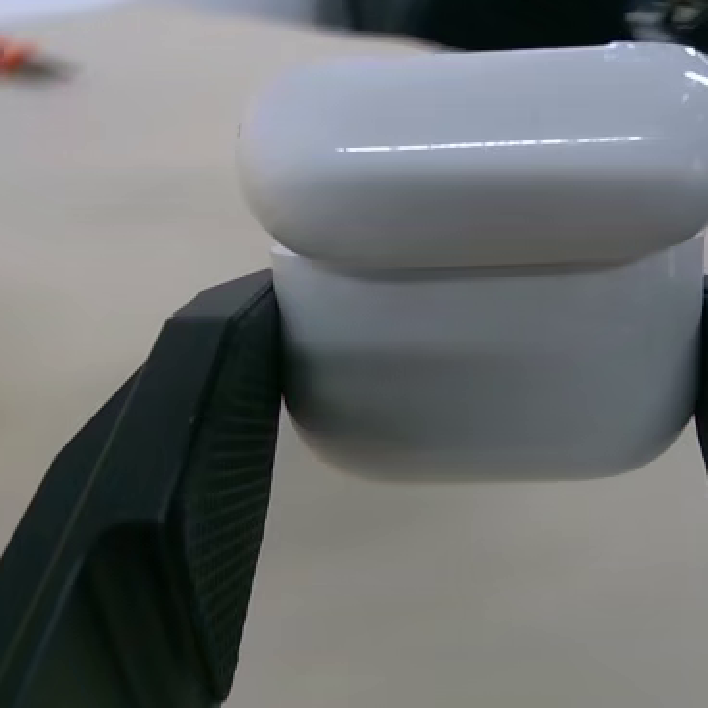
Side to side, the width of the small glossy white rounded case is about 48 mm.
